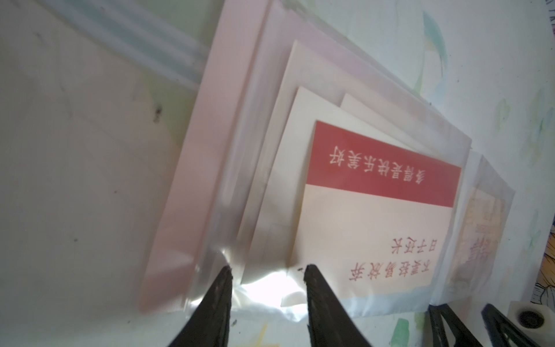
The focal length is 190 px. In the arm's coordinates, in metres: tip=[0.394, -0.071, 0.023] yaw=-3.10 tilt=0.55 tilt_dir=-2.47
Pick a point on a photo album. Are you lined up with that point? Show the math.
Photo album: pixel (192, 180)
Going straight down, the gripper lands at: (263, 266)
Offset right in the picture ≈ -0.032 m
Offset up in the picture ≈ 0.047 m
Picture right, in the arm's axes = (cos(yaw), sin(yaw)) = (cos(-3.10), sin(-3.10)) = (-0.999, -0.042)
Picture up, in the arm's axes = (-sin(yaw), cos(yaw)) = (0.042, -0.999)
Move = offset right × picture right + offset up × picture up = -0.032 × (-0.999, -0.042) + 0.047 × (0.042, -0.999) = (0.034, -0.046) m
New position = tip + move = (0.394, -0.071) + (0.034, -0.046) = (0.428, -0.117) m
Distance to move = √(0.034² + (-0.046)²) = 0.057 m
Lined up (within 0.02 m)? 0.057 ≥ 0.02, so no
